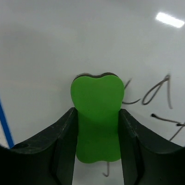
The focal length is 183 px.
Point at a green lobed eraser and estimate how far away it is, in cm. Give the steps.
Position in the image: (96, 98)
Endpoints: (97, 76), (99, 161)
Size in the image = sqrt((99 - 97)**2 + (161 - 76)**2) = 85 px
True size ~ 6.7 cm
Distance from the camera = focal length * true size / size in the image = 183 * 6.7 / 85 = 14.4 cm
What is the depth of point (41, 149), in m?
0.065
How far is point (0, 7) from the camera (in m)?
0.131
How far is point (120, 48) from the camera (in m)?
0.142
